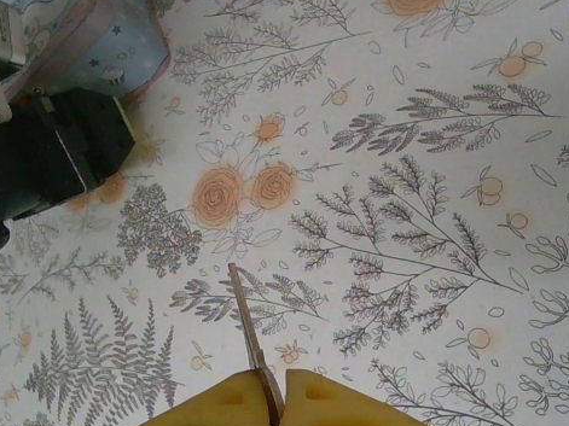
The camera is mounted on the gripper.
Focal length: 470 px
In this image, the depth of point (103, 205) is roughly 0.360 metres.
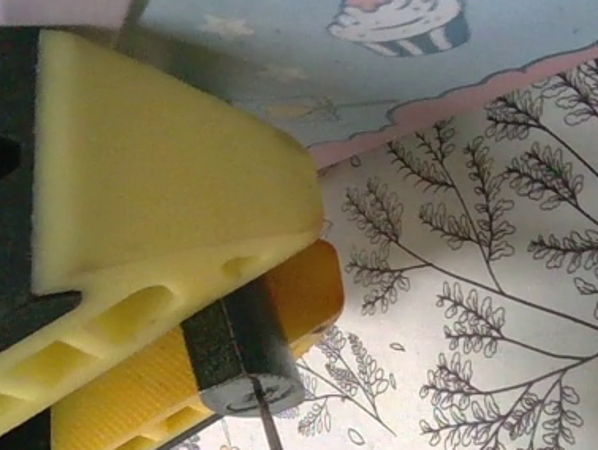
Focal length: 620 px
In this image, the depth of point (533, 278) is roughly 0.114 metres.
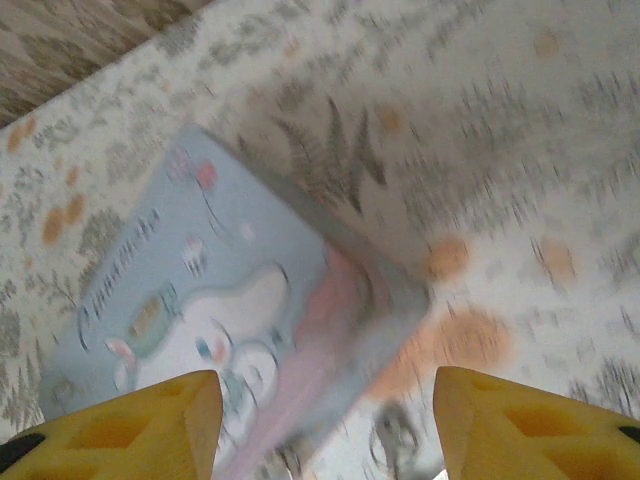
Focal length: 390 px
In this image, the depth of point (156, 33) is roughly 0.365 metres.
